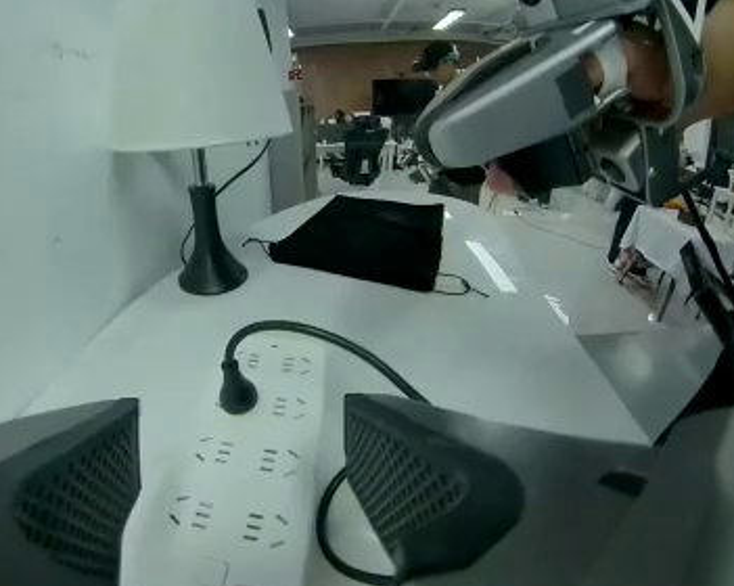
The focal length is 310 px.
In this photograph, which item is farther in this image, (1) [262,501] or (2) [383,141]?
(2) [383,141]

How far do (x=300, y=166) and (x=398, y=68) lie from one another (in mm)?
4107

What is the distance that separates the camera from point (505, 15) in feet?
12.544

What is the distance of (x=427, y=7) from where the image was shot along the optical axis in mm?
3644

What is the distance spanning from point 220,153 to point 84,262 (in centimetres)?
46.1

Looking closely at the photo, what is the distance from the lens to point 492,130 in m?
0.124

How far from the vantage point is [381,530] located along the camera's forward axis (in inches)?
3.34

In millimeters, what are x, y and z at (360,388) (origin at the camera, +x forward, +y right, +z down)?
(277, -3, 82)

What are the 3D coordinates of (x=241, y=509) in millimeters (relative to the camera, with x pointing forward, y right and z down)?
(155, -61, 126)

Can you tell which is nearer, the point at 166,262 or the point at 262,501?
the point at 262,501

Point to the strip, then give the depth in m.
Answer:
(237, 499), 0.159 m

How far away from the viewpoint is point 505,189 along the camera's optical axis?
7.21 inches

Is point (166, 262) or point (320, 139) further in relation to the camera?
point (320, 139)

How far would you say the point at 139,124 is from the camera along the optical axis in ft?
0.644

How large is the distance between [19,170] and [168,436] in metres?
0.257

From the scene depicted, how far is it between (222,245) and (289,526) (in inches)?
12.90

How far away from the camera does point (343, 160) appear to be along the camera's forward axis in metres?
3.260

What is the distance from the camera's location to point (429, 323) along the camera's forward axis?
14.38 inches

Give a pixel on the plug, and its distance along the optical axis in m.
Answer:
[245, 390], 0.204 m
